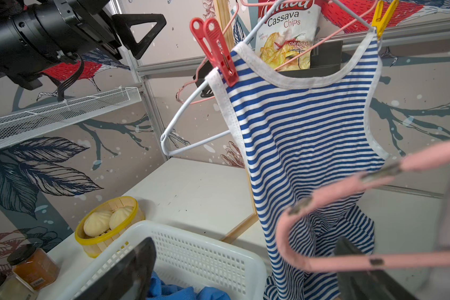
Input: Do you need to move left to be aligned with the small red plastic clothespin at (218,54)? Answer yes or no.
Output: Yes.
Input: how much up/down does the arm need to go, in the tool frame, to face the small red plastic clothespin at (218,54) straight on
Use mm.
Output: Up: 82 millimeters.
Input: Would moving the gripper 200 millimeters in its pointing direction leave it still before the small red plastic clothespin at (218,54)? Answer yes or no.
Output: No.
